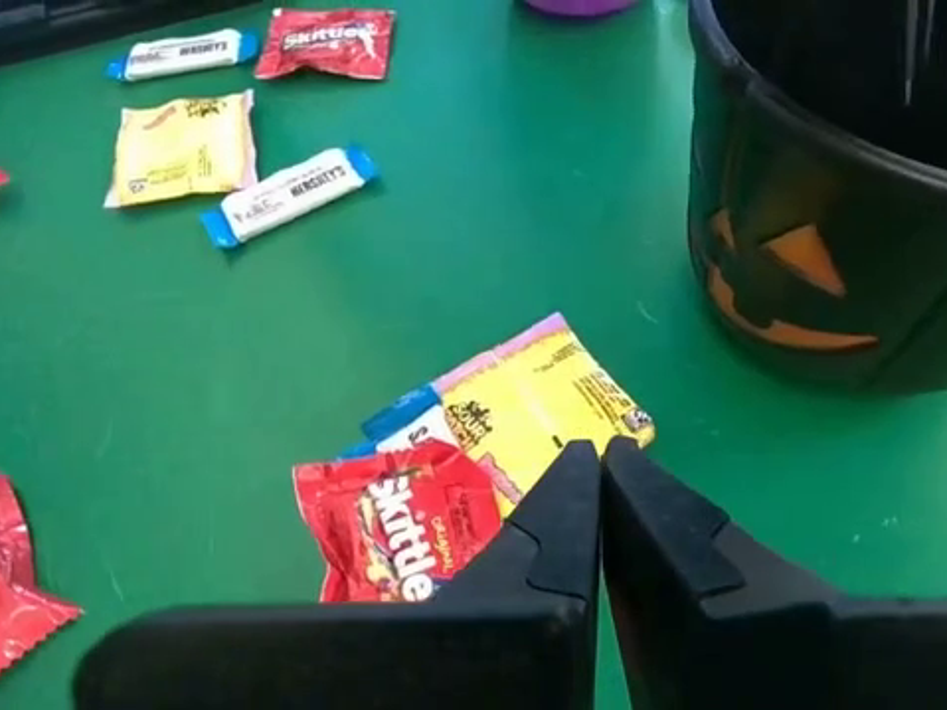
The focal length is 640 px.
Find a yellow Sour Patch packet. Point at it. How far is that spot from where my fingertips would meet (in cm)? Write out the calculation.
Where the fingertips would meet: at (606, 466), depth ≈ 10.9 cm
Yellow Sour Patch packet: at (186, 141), depth ≈ 36.6 cm
Ahead = object depth - fingertip depth = 36.6 - 10.9 = 25.7 cm
Right of the fingertips ≈ -21.6 cm
Down from the fingertips ≈ -14.3 cm
Straight-line distance = √(ahead² + right² + down²) = √(25.7² + (-21.6)² + (-14.3)²) = 36.5 cm
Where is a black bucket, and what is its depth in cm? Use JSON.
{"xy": [916, 186], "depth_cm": 15.5}
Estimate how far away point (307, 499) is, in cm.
23.6
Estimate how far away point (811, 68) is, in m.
0.29
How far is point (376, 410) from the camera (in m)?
0.28
